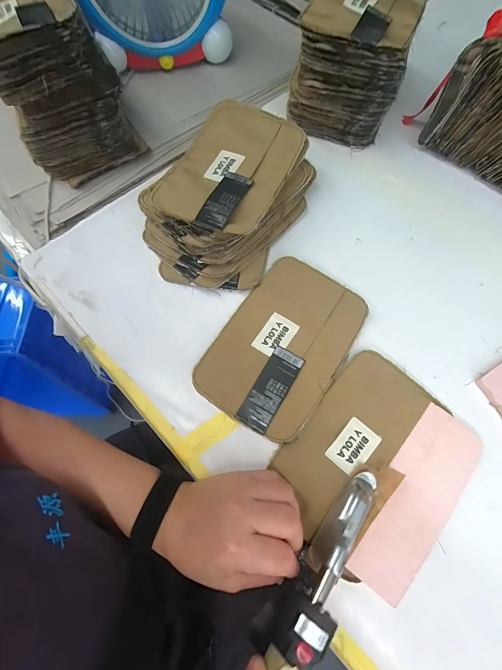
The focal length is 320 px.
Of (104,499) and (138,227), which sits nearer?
(104,499)

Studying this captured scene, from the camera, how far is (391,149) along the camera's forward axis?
474 millimetres

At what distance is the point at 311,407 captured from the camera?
1.100 ft

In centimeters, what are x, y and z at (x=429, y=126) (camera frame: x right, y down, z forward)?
(24.3, -28.3, 43.4)

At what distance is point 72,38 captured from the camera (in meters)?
0.347

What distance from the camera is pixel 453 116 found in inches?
16.19

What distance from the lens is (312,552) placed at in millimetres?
287

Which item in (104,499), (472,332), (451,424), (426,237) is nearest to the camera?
(104,499)

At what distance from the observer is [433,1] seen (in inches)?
23.86

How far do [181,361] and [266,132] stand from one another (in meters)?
0.308

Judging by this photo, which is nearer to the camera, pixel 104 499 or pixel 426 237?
pixel 104 499

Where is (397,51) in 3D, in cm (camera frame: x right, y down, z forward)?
(16.5, -31.7, 35.8)

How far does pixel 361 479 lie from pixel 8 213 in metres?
0.555

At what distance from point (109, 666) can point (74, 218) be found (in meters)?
0.464

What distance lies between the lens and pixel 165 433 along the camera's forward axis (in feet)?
1.098

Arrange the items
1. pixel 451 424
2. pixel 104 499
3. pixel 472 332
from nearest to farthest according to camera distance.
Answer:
pixel 104 499 → pixel 451 424 → pixel 472 332

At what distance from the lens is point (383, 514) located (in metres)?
0.305

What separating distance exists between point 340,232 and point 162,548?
399 millimetres

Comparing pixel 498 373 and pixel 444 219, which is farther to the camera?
pixel 444 219

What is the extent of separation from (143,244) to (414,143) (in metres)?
0.424

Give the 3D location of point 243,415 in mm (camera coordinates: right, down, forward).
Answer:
(-7, 83, 332)

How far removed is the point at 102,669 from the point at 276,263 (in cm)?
36.7

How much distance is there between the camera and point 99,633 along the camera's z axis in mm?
200
